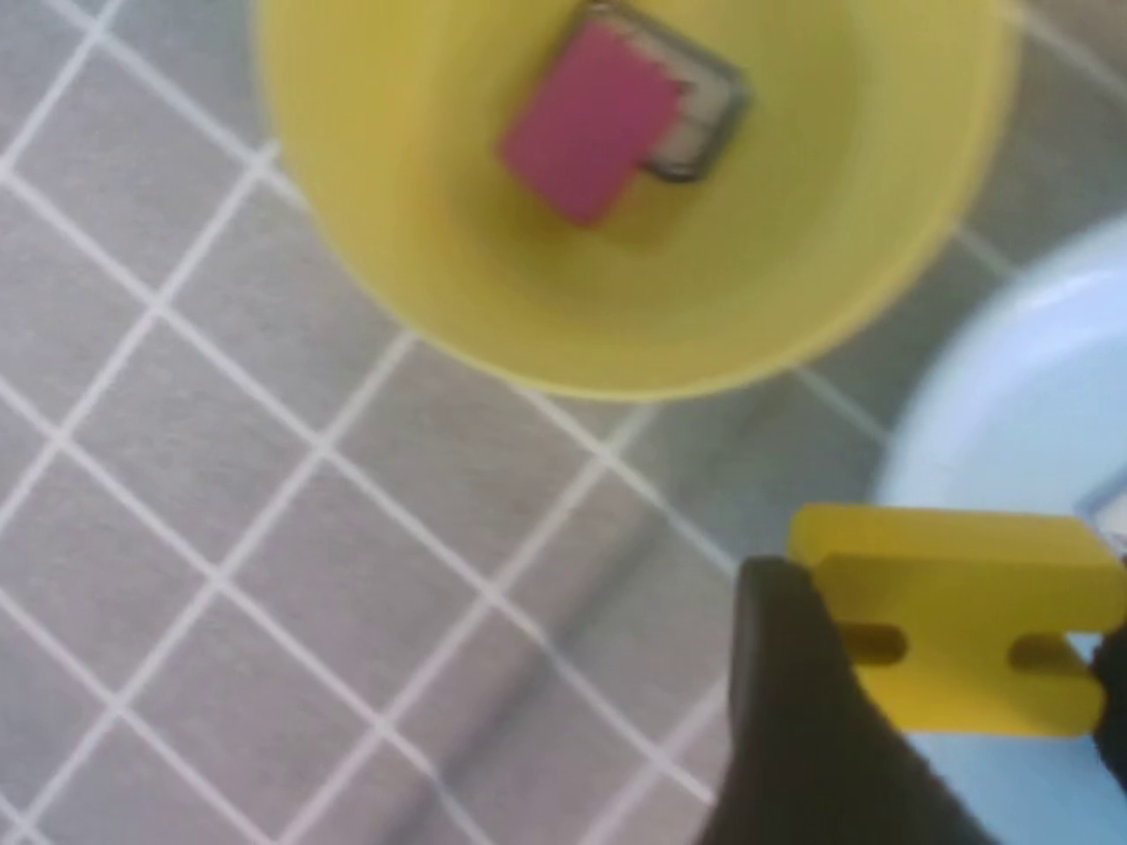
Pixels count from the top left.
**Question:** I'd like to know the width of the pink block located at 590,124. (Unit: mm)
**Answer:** 31

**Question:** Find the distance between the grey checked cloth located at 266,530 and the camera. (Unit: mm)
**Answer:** 233

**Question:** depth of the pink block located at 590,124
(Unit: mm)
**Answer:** 203

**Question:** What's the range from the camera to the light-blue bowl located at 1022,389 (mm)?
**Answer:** 199

